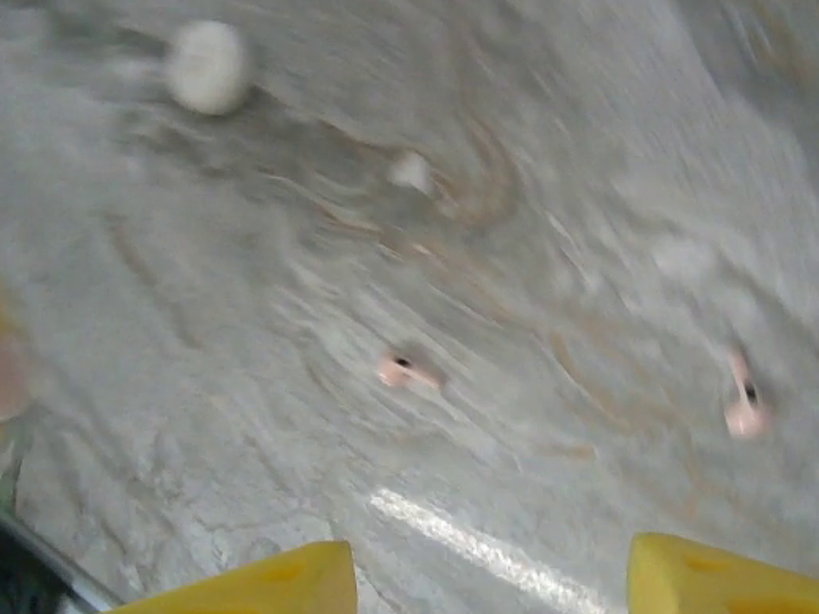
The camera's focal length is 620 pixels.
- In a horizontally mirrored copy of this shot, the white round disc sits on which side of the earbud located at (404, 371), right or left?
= right
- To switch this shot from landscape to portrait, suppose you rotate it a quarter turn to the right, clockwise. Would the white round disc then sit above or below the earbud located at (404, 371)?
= above
